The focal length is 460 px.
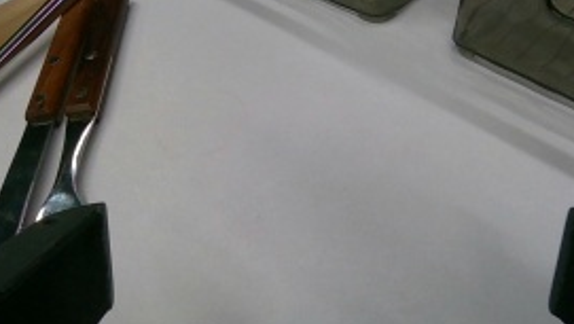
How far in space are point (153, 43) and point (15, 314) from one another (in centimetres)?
19.7

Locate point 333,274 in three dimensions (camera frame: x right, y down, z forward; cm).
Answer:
(1.5, 3.6, 14.4)

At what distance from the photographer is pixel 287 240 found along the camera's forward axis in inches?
6.07

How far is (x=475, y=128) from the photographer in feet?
0.57

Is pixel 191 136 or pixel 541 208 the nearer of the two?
pixel 541 208

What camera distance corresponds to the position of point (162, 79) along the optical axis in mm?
217

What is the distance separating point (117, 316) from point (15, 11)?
0.664ft

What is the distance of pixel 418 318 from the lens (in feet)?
0.43

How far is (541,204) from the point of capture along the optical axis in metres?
0.15

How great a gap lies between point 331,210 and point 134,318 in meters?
0.07

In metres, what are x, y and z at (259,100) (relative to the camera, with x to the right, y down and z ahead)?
(-0.012, -0.026, 0.199)

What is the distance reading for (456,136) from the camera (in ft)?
0.57

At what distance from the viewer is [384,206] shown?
0.518ft

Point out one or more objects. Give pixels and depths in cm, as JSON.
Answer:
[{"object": "wooden-handled knife", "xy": [39, 132], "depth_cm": 19.5}]

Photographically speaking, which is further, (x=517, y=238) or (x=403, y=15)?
(x=403, y=15)

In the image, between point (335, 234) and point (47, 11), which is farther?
point (47, 11)

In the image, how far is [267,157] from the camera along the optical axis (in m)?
0.18

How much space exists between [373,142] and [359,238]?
0.138 feet
